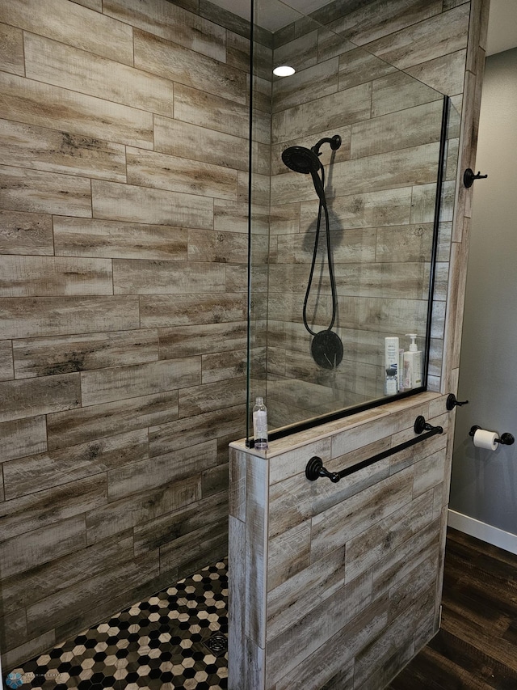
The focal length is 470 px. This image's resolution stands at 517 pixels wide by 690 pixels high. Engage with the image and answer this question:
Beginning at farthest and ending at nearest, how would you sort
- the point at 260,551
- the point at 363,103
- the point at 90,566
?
the point at 90,566 > the point at 363,103 > the point at 260,551

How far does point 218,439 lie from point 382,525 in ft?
3.38

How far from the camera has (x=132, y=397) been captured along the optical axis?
81.6 inches

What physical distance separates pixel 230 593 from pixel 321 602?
295mm

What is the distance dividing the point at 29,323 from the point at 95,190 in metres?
0.58

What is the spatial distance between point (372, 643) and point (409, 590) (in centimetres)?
27

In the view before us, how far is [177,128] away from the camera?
2.09 meters

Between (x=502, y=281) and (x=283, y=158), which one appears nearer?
(x=283, y=158)

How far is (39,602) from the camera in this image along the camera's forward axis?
6.10 feet

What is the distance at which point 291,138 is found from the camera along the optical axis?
132 cm

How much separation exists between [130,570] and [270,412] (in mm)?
1326

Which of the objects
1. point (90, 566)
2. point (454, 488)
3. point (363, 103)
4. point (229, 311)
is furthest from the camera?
point (454, 488)

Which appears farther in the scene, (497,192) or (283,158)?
(497,192)

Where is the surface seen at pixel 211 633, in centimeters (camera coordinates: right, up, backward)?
(-20, -123, -202)

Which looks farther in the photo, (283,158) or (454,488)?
(454,488)

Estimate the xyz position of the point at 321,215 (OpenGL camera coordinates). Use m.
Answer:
(0.19, 0.39, -1.42)

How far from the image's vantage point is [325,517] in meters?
1.42

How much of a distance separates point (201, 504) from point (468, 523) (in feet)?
5.32

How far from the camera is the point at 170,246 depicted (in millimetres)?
2125

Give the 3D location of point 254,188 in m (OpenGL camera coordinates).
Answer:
(-0.01, 0.41, -1.23)

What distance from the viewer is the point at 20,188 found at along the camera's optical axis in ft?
5.48

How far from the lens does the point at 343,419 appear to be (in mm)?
1522

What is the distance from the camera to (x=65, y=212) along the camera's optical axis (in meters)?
1.78
